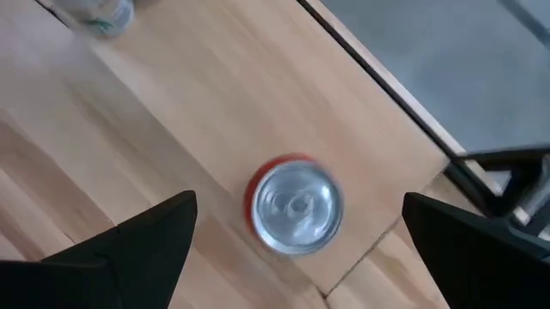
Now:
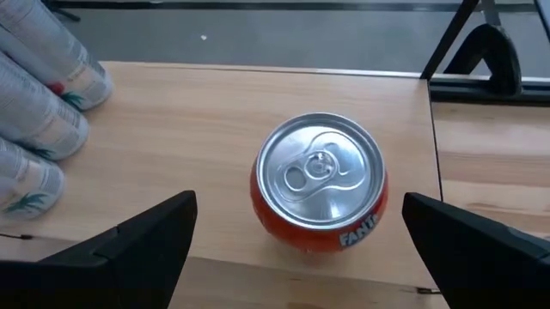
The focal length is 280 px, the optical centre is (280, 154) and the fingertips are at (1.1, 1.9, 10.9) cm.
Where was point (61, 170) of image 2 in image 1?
[133, 11]
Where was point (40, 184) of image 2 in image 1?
[114, 16]
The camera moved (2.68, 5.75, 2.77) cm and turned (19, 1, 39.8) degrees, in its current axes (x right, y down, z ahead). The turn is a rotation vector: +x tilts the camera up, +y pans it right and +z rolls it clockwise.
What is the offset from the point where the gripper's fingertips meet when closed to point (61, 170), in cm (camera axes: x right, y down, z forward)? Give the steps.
Match in image 1: (133, 11)
Lens distortion: small
With the camera's turn undone = (133, 11) rotated by (-19, -1, -39.8) degrees = (108, 226)
Shift in y = 226 - 170 = 56 px
Pixels from centre = 226 - 154 = 72 px
Depth = (focal length * move down - pixels from centre * move ahead) / shift = (280 * 5.75 - 72 * 2.77) / 56 = (1610 - 199.44) / 56 = 1410.56 / 56 = 25.2 cm
Right of the camera ≈ -20.0 cm
Down from the camera ≈ 1.5 cm
Offset = (right, down, depth) - fingertips = (-20.0, 1.5, 25.2) - (1.1, 1.9, 10.9) = (-21.1, -0.4, 14.3) cm
Between the fingers? no
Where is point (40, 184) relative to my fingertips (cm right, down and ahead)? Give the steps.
Match in image 1: (114, 16)
Lens distortion: small
With the camera's turn undone = (114, 16) rotated by (-19, -1, -39.8) degrees = (95, 243)
Shift in y = 243 - 184 = 59 px
Pixels from centre = 243 - 154 = 89 px
Depth = (focal length * move down - pixels from centre * move ahead) / shift = (280 * 5.75 - 89 * 2.77) / 59 = (1610 - 246.53) / 59 = 1363.47 / 59 = 23.1 cm
Right of the camera ≈ -20.1 cm
Down from the camera ≈ 2.6 cm
Offset = (right, down, depth) - fingertips = (-20.1, 2.6, 23.1) - (1.1, 1.9, 10.9) = (-21.2, 0.7, 12.2) cm
Between the fingers? no
